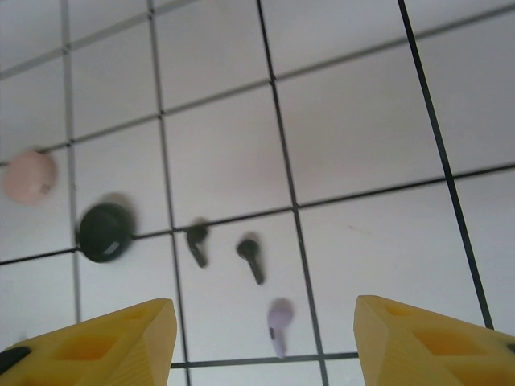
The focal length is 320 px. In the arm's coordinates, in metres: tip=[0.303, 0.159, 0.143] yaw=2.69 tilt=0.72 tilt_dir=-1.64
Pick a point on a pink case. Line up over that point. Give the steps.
Pink case: pixel (27, 174)
Going straight down, the gripper lands at: (323, 282)
Error right in the picture ≈ -0.252 m
Error up in the picture ≈ 0.092 m
Picture right, in the arm's axes = (cos(yaw), sin(yaw)) = (cos(2.69), sin(2.69)) = (-0.900, 0.436)
Picture up, in the arm's axes = (-sin(yaw), cos(yaw)) = (-0.436, -0.900)
Move = error right × picture right + error up × picture up = -0.252 × (-0.900, 0.436) + 0.092 × (-0.436, -0.900) = (0.187, -0.193) m
Goal = tip + move = (0.303, 0.159) + (0.187, -0.193) = (0.490, -0.034) m
Length of the move = √(0.187² + (-0.193)²) = 0.269 m
Lined up before the move (within 0.02 m)? 0.269 ≥ 0.02, so no
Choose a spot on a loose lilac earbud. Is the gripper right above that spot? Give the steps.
Loose lilac earbud: pixel (279, 322)
Going straight down, the gripper lands at: (323, 282)
Error right in the picture ≈ -0.031 m
Error up in the picture ≈ -0.027 m
Picture right, in the arm's axes = (cos(yaw), sin(yaw)) = (cos(2.69), sin(2.69)) = (-0.900, 0.436)
Picture up, in the arm's axes = (-sin(yaw), cos(yaw)) = (-0.436, -0.900)
Move = error right × picture right + error up × picture up = -0.031 × (-0.900, 0.436) + (-0.027) × (-0.436, -0.900) = (0.040, 0.011) m
Goal = tip + move = (0.303, 0.159) + (0.040, 0.011) = (0.343, 0.170) m
Length of the move = √(0.040² + 0.011²) = 0.041 m
Lined up (within 0.02 m)? 0.041 ≥ 0.02, so no
